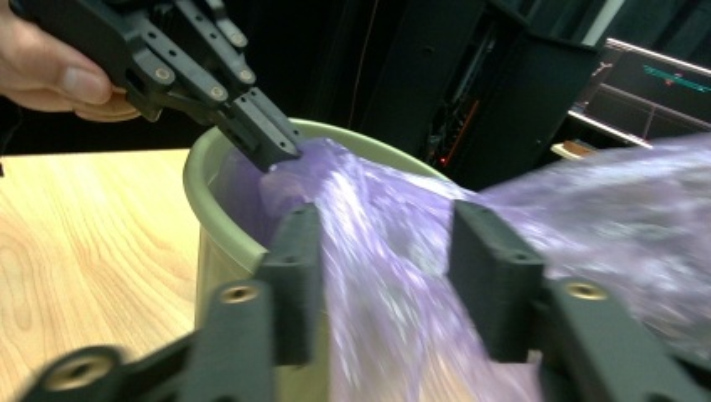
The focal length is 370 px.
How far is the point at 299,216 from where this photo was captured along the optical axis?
0.10 metres

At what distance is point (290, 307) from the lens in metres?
0.07

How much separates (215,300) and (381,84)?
172.3 cm

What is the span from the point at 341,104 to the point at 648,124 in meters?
1.31

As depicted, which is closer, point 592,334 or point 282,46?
point 592,334

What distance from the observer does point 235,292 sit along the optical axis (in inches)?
2.65

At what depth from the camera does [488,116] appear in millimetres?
1922

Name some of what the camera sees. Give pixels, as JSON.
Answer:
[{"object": "bag", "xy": [394, 277]}]

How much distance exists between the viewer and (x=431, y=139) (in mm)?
1989

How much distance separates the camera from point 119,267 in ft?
1.18

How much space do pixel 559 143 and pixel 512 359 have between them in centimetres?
176.4

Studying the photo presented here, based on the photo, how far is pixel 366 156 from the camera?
335mm

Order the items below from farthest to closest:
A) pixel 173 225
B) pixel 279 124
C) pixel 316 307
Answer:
pixel 173 225
pixel 279 124
pixel 316 307

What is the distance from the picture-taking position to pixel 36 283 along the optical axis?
0.32 metres

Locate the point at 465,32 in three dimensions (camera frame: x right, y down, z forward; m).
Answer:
(0.443, -0.674, 1.452)

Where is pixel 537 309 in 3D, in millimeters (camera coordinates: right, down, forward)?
(34, 20, 68)

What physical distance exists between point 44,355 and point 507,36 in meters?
2.15

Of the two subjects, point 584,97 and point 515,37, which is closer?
point 584,97
